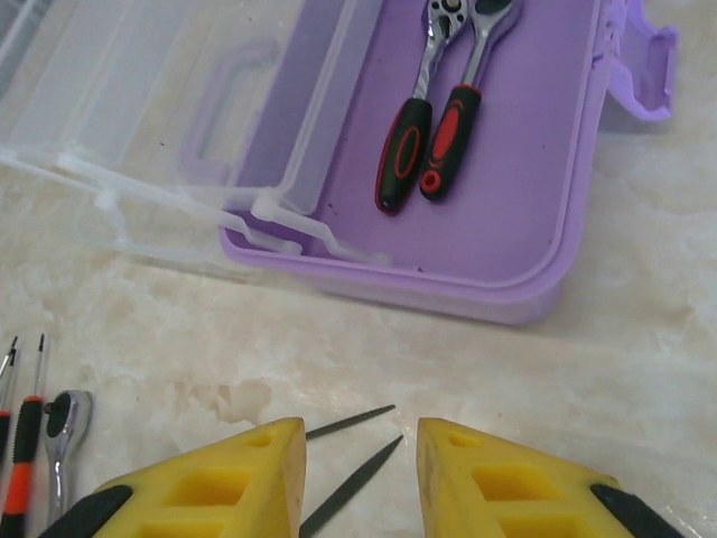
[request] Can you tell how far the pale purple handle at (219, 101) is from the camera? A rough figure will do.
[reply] 36 centimetres
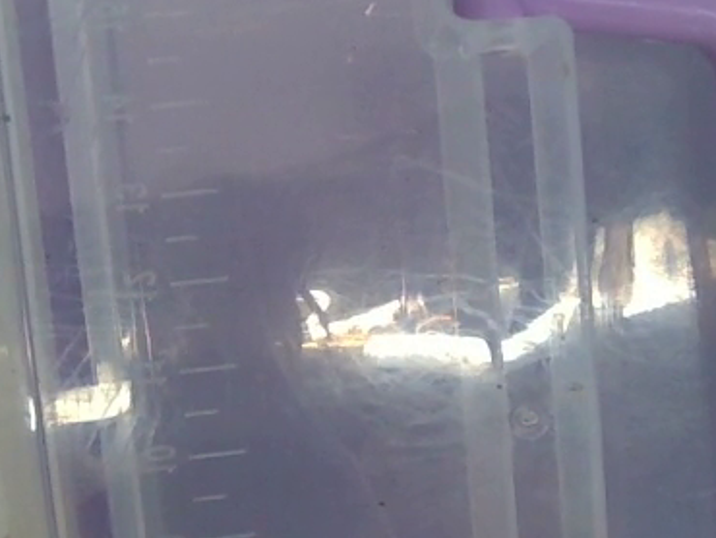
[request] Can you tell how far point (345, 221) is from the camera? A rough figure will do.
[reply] 23 centimetres
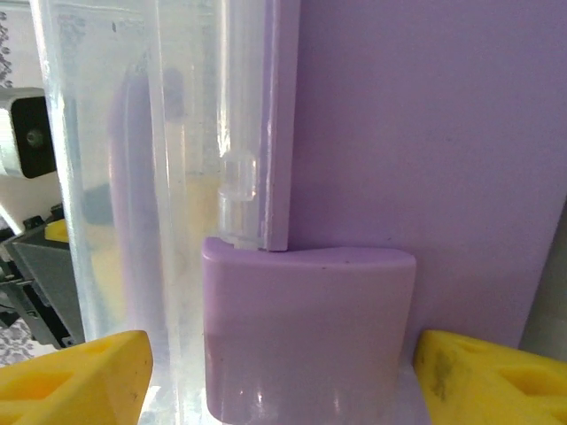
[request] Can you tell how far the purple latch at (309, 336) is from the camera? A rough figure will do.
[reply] 8 centimetres
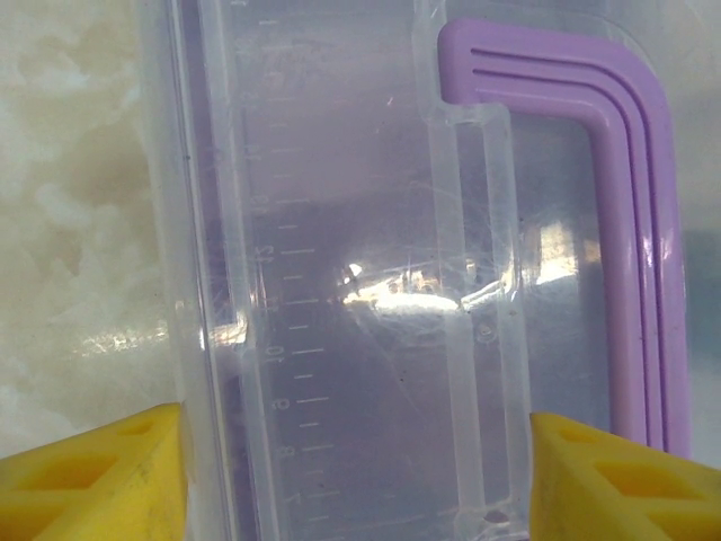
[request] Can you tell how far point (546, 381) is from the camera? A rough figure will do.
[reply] 24 centimetres
